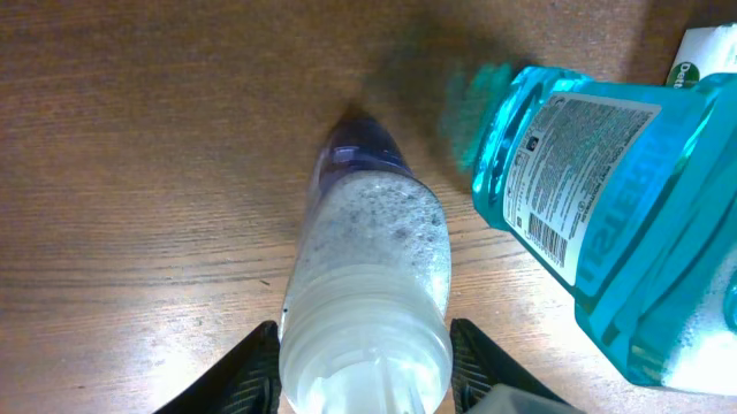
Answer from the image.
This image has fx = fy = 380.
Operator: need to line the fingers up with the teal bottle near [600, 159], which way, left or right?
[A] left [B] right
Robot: [B] right
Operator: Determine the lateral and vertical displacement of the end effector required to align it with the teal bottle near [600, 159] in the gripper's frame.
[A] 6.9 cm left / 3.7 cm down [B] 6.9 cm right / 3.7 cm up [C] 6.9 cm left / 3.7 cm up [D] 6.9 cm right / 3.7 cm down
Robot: [B] 6.9 cm right / 3.7 cm up
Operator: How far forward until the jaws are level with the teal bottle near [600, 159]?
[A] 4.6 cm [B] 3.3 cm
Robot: [B] 3.3 cm
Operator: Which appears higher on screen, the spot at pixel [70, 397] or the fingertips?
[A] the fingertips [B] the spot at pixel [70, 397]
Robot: [A] the fingertips
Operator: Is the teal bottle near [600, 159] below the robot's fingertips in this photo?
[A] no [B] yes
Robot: [A] no
